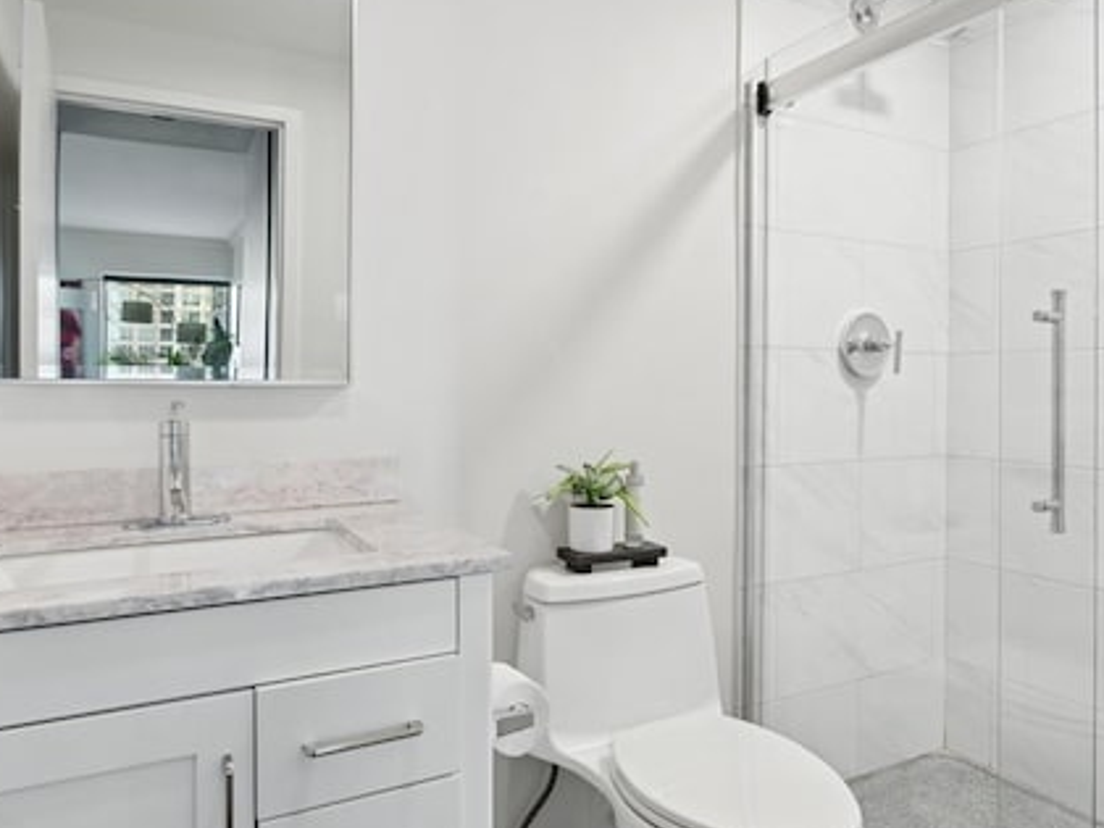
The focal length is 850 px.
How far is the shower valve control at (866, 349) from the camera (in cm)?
218.2
